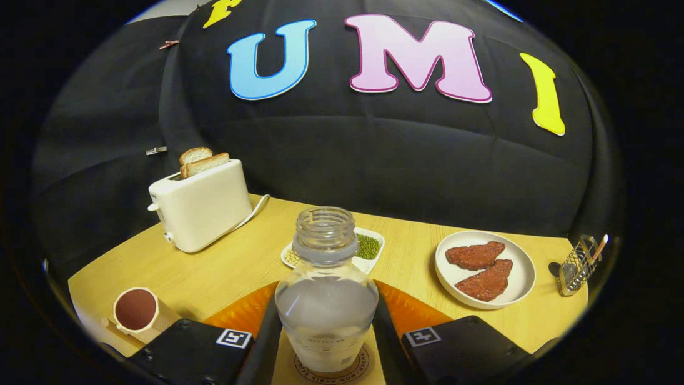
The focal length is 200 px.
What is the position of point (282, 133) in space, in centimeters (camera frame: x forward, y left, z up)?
(52.8, 16.1, 18.9)

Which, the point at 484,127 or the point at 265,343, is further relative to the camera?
the point at 484,127

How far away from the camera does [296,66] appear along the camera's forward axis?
17.44 inches

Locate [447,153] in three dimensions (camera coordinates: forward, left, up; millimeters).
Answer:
(429, -249, 107)

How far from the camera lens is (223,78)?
0.512m

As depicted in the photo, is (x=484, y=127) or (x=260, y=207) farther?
(x=260, y=207)

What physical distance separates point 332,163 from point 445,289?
413 millimetres

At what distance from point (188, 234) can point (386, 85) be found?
0.557 m

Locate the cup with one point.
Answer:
(135, 309)

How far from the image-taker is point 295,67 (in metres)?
0.445

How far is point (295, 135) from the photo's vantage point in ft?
1.702

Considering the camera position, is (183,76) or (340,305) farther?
(183,76)

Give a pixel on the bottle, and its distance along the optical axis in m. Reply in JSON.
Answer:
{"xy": [325, 299], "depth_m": 0.093}

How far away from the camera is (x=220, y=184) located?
0.362 metres

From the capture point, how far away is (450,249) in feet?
1.050

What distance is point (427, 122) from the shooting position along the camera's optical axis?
1.371 feet

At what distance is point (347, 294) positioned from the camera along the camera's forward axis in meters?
0.097

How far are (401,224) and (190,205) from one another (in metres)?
0.432

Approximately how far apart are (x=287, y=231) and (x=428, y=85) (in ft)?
1.621
